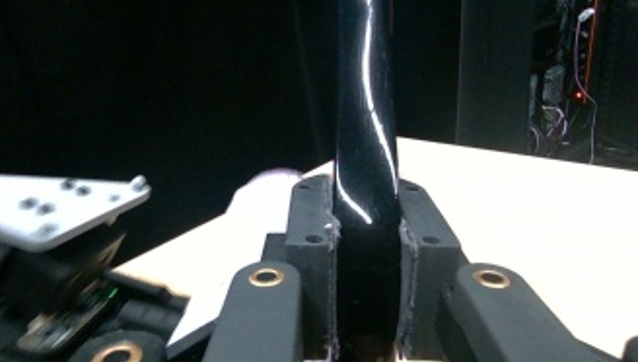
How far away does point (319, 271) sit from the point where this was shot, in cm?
7.9 cm.
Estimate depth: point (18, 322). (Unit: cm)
About 16.4 cm.
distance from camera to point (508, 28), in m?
I'd say 1.279 m.
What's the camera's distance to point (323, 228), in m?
It's roughly 0.084 m from the lens.
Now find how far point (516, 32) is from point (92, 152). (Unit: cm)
It comes to 122.9 cm.
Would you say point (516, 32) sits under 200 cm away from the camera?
Yes.
